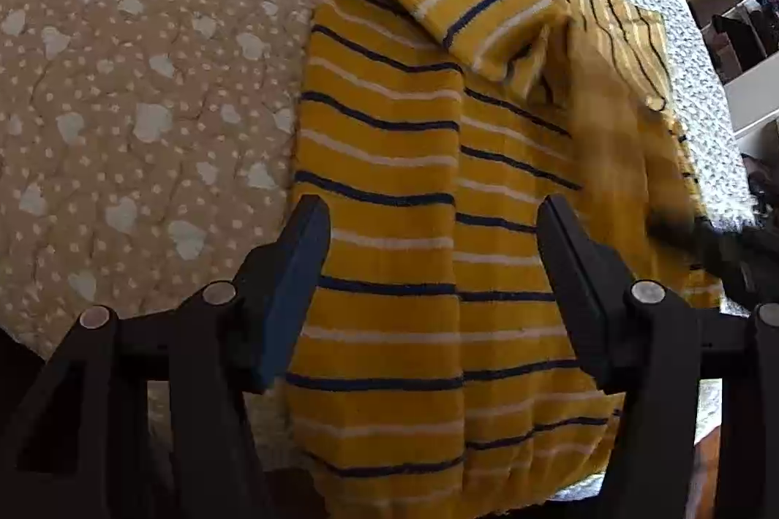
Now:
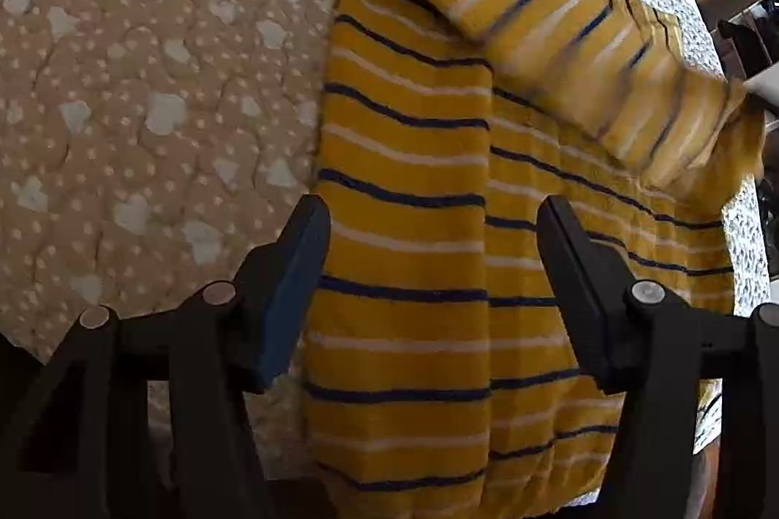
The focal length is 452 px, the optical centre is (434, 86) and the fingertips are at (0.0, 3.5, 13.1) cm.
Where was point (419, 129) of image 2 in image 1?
[390, 132]
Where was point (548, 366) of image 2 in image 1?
[523, 359]
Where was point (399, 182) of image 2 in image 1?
[370, 182]
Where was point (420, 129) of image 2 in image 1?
[391, 131]
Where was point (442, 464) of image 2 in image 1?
[417, 451]
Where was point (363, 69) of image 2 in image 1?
[337, 76]
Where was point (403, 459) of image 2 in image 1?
[379, 446]
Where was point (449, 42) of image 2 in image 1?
[421, 47]
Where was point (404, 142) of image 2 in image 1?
[375, 145]
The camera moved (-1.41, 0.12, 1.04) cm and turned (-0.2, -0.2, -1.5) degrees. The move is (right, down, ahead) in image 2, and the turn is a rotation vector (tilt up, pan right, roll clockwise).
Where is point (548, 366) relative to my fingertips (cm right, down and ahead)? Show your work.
Same point in image 1: (523, 359)
Lens distortion: too large to triangulate
Depth ~ 18.8 cm
Right of the camera ~ 5.7 cm
Down from the camera ~ 14.0 cm
From the fingertips = (right, down, depth) - fingertips = (5.7, 14.0, 18.8) - (0.0, 3.5, 13.1) = (5.7, 10.5, 5.7) cm
Would closing now pinch that exact spot? no
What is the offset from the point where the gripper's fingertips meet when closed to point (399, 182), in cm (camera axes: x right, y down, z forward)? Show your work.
Same point in image 1: (370, 182)
Lens distortion: small
Without the rotation = (370, 182) rotated by (0.2, 0.2, 1.5) degrees = (369, 179)
Parallax in x = 369 - 399 = -30 px
Pixels from centre = 369 - 434 = -65 px
Depth = (focal length * move right - pixels from centre * move ahead) / parallax = (452 * (-1.41) - (-65) * 1.04) / (-30) = (-637.32 - (-67.6)) / (-30) = -569.72 / (-30) = 19.0 cm
Right of the camera = (x - centre x) * depth / focal length = (399 - 434) * 19.0 / 452 = -1.5 cm
Down from the camera = (y - centre y) * depth / focal length = (182 - 86) * 19.0 / 452 = 4.0 cm
From the fingertips = (right, down, depth) - fingertips = (-1.5, 4.0, 19.0) - (0.0, 3.5, 13.1) = (-1.5, 0.5, 5.9) cm
Would closing now pinch that exact spot? no
